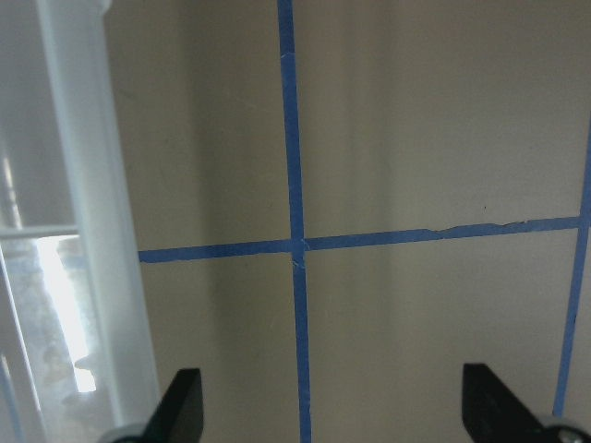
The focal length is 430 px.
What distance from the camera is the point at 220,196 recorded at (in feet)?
1.023

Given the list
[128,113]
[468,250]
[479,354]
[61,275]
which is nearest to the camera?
[128,113]

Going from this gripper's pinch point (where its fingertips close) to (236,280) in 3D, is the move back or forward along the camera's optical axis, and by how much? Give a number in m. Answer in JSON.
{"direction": "forward", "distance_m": 0.170}

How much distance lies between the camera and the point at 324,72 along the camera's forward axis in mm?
298

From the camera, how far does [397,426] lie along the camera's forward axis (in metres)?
0.386

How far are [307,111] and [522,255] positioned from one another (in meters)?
0.213

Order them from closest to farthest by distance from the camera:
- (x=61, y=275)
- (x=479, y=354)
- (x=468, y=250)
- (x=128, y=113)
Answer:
(x=128, y=113), (x=61, y=275), (x=468, y=250), (x=479, y=354)

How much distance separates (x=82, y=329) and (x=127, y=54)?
0.666ft

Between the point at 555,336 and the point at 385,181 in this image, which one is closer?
the point at 385,181

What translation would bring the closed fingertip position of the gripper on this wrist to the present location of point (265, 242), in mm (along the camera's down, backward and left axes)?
(-42, -165, 36)

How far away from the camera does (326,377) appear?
1.191ft

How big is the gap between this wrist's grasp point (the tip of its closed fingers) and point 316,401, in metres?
0.229

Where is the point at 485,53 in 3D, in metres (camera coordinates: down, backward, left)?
(-0.120, -0.307, -0.135)

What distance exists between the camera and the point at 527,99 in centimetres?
31.9

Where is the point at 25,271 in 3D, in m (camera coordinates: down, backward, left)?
(0.036, -0.309, 0.196)

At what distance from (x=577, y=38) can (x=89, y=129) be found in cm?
35.3

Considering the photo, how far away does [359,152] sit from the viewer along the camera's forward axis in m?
0.316

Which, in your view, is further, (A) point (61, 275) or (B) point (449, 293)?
(B) point (449, 293)

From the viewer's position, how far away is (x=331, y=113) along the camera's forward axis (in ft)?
1.002

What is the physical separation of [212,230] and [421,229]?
0.529 ft

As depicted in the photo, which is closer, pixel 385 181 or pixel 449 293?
pixel 385 181

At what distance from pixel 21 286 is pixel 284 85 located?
239mm

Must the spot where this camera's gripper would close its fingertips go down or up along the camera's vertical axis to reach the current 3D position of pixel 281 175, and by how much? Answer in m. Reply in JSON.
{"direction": "up", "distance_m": 0.091}

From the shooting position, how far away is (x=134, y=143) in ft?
0.968

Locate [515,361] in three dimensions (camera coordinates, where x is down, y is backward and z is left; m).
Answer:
(0.125, -0.382, -0.194)

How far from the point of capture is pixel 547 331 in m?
0.377

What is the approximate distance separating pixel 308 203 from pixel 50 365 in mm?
235
